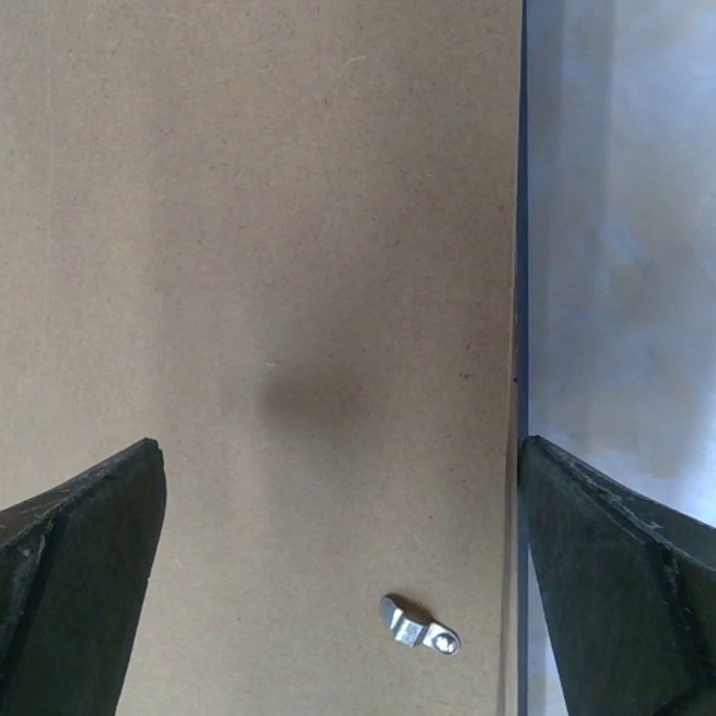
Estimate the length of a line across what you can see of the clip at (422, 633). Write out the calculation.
Actual size ~ 2.3 cm
Opposite edges: (379, 607), (455, 654)
Size in pixels = sqrt((455 - 379)**2 + (654 - 607)**2) = 89 px
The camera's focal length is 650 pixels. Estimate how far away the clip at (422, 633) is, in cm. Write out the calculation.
Distance = focal length * actual size / size in pixels = 650 * 2.3 / 89 = 16.8 cm
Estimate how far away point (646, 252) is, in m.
0.144
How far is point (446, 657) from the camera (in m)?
0.169
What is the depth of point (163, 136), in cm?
17.8
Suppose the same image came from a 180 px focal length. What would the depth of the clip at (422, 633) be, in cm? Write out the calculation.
Distance = focal length * actual size / size in pixels = 180 * 2.3 / 89 = 4.7 cm
